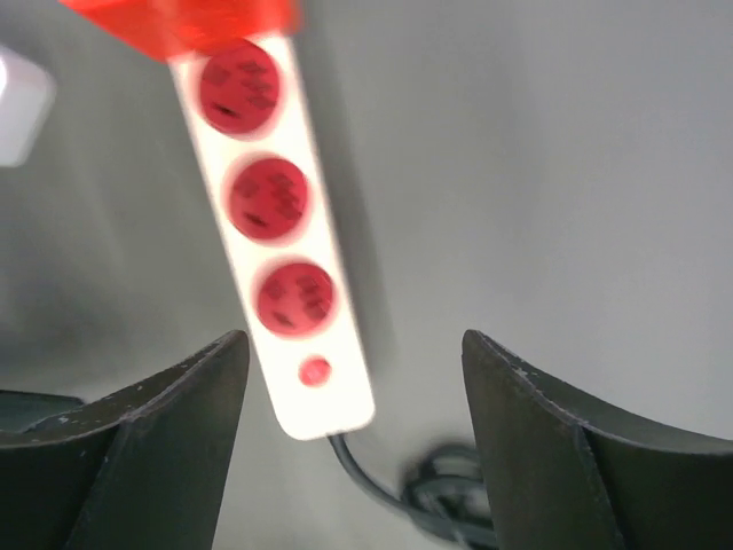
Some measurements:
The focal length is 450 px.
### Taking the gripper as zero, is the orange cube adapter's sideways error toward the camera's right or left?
Left

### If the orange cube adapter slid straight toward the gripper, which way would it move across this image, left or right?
Right

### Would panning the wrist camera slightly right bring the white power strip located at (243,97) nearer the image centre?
No

